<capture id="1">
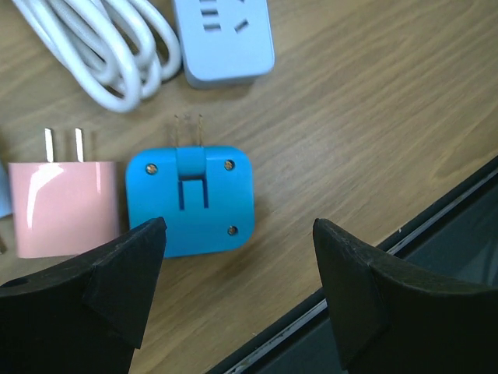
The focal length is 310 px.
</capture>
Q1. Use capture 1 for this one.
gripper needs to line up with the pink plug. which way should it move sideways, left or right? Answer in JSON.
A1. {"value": "left"}

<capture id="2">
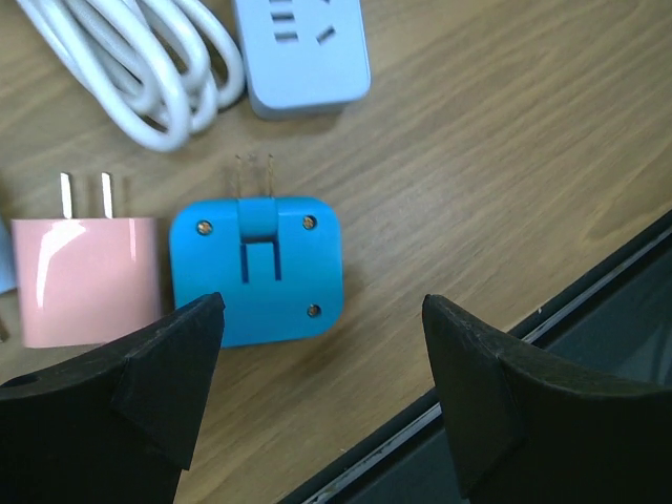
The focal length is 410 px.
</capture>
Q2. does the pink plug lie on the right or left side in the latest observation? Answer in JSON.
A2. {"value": "left"}

